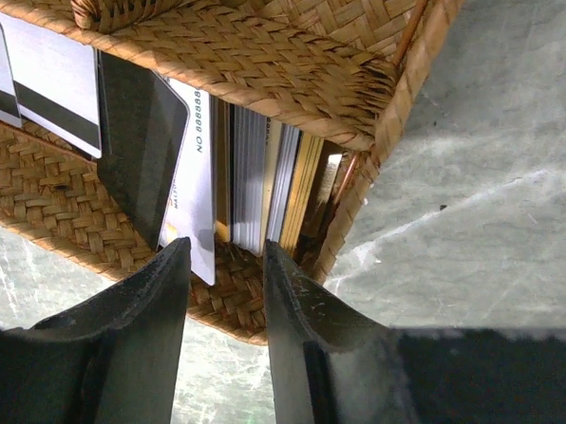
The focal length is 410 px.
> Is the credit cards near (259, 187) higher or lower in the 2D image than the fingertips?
higher
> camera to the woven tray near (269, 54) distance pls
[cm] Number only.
12.8
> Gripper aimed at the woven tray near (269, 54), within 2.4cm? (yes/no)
no
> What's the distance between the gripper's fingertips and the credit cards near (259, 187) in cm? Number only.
2.8
